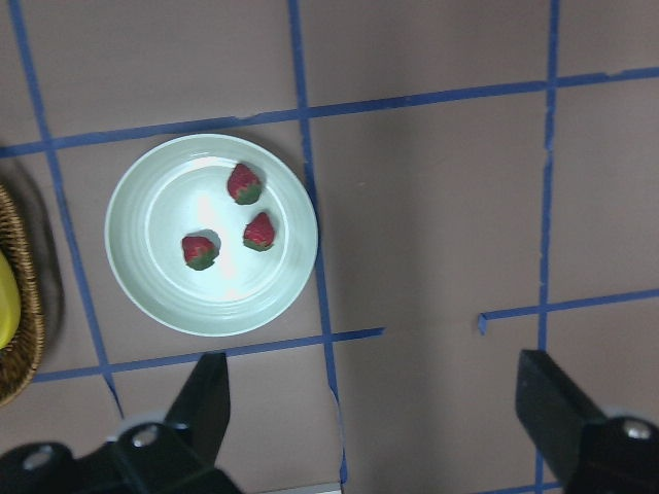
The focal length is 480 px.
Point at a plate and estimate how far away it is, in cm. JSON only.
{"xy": [172, 196], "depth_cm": 46.0}
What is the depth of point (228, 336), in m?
0.48
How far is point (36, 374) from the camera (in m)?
0.51
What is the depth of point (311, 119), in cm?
45.5
